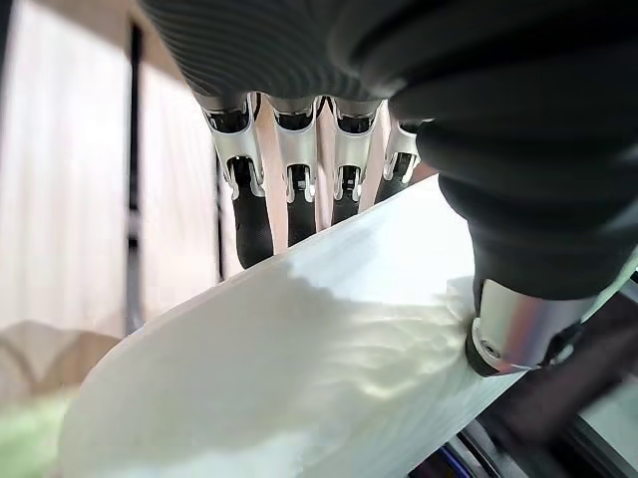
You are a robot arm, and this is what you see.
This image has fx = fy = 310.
> For this photo, is the point at (542,308) or the point at (491,367) closer to the camera?
point at (542,308)
> Let me know the depth of the point at (446,403). (in millimetres) A rough figure will do. Digits only.
99
> Taking depth into account, what's the distance between the point at (446,403) and the point at (131,337), in millimetres? A rough figure will do. Digits only.
104
